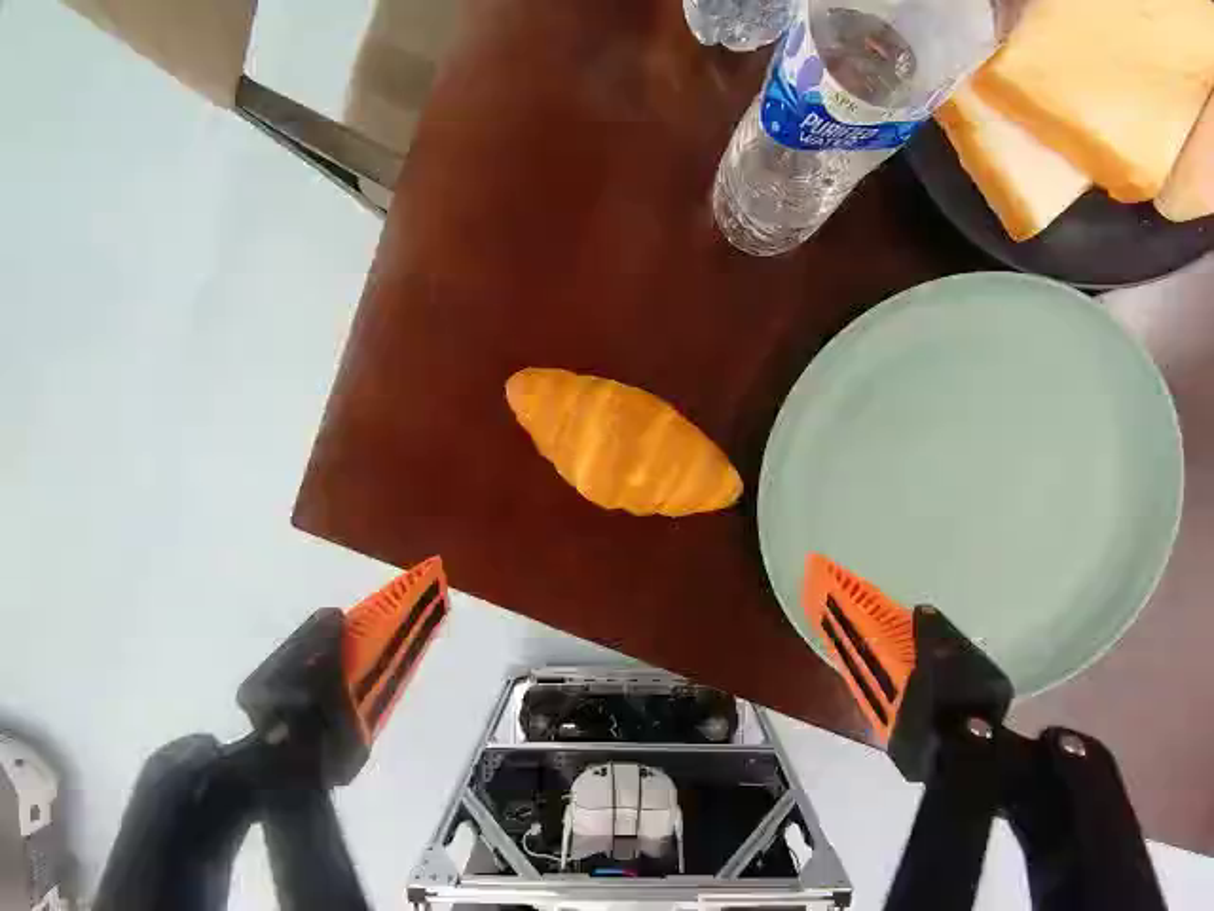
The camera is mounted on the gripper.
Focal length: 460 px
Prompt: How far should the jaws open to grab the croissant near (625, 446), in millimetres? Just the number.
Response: 68

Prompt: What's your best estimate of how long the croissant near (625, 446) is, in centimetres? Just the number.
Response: 13.9

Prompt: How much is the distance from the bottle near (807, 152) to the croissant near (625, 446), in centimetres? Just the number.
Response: 14.4

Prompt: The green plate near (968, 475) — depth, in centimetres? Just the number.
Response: 27.8

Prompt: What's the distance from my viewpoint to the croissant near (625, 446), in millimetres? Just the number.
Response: 237

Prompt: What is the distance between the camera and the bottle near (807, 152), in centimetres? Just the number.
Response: 17.2

